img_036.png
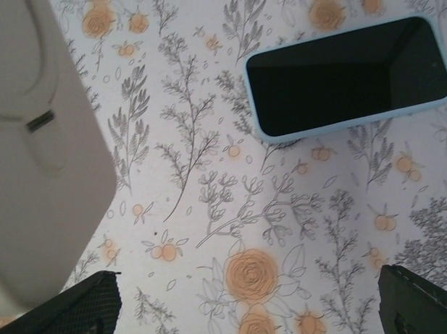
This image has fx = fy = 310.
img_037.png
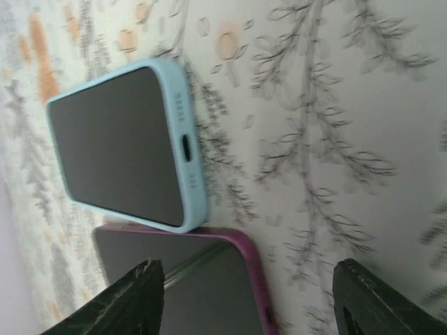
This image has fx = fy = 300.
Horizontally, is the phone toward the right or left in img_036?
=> right
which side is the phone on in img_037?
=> left
